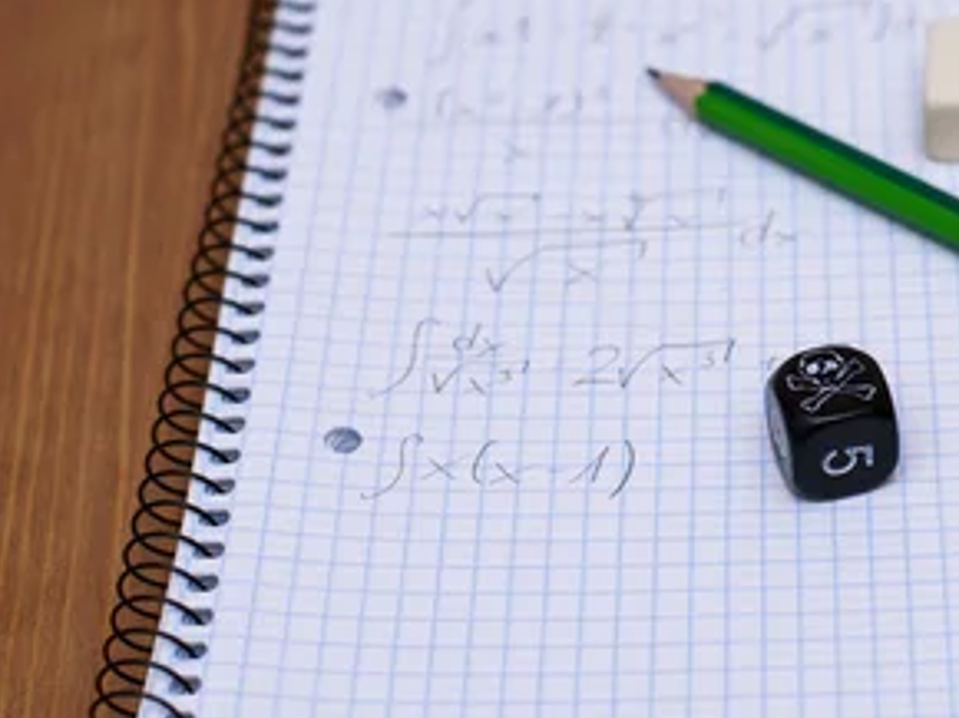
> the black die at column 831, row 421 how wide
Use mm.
16mm wide.
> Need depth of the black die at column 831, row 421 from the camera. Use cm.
Maybe 42.0cm.
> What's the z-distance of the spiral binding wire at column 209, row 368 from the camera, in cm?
45.0cm from the camera.
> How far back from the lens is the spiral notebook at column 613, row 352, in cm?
It's about 44.8cm away.
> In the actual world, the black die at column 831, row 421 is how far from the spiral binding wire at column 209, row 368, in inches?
Around 3.6in.
